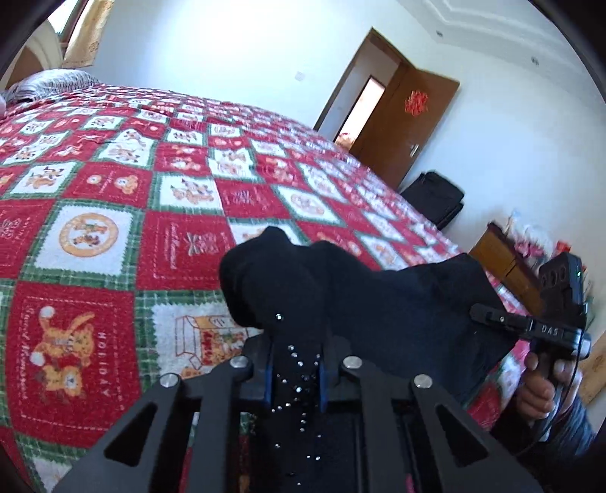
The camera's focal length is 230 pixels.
- Quick one: depth of the spot at pixel (308, 366)?
- I'd estimate 85 millimeters.
- Quick one: depth of the spot at pixel (352, 157)?
- I'd estimate 1012 millimeters.
- Quick one: depth of the spot at pixel (435, 135)?
- I'd estimate 1947 millimeters.
- Quick one: depth of the spot at pixel (278, 153)?
- I'd estimate 482 millimeters.
